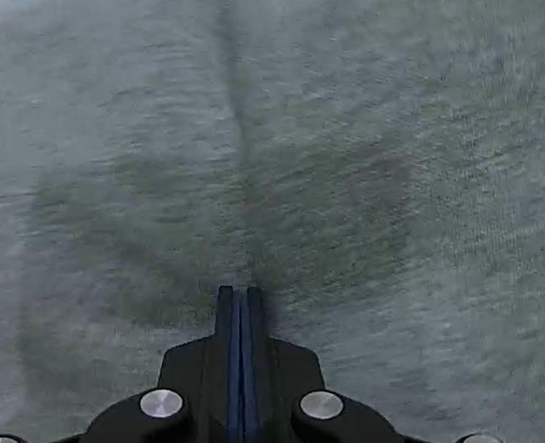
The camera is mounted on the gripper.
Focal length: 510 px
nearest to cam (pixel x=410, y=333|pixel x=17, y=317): pixel x=410, y=333
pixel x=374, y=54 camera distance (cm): 14.1
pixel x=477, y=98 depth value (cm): 13.1
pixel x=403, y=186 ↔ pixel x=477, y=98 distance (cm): 3.3
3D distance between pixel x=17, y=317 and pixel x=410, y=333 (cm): 12.5
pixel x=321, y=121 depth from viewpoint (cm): 14.0
